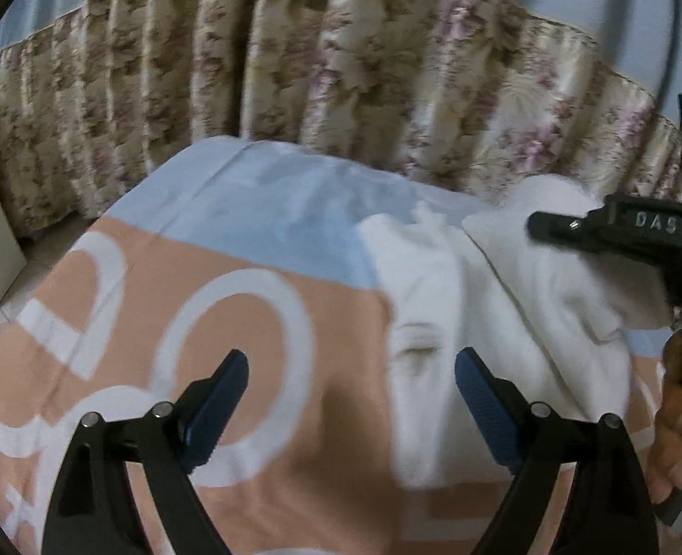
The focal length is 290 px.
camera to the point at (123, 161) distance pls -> Estimated at 61.4 centimetres.
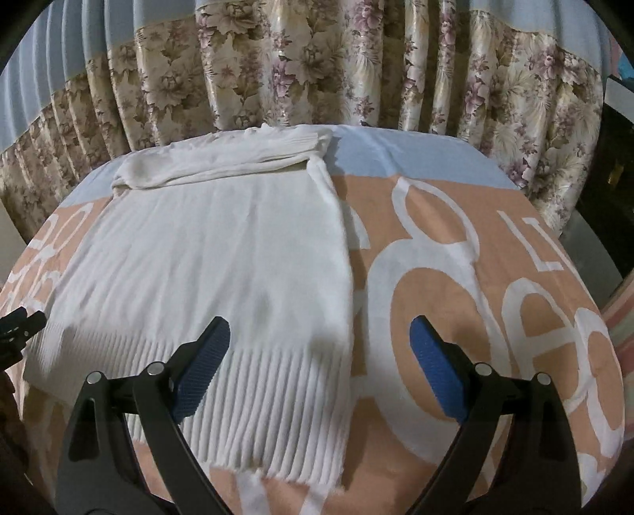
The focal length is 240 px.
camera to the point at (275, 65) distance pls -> Estimated at 49.1 centimetres.
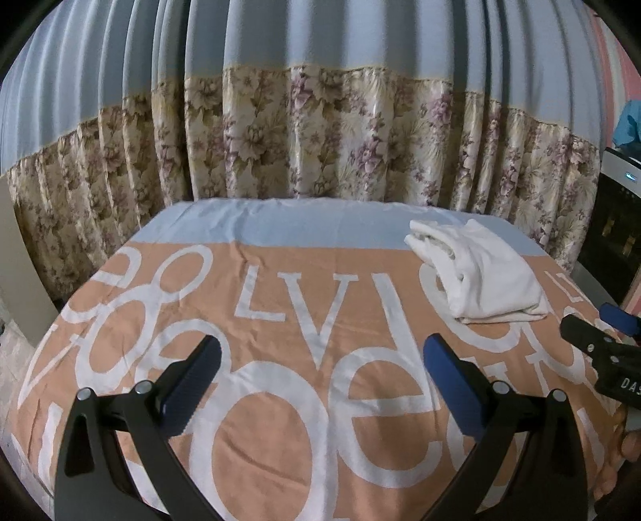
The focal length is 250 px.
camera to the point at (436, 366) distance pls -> Estimated at 9.2 centimetres.
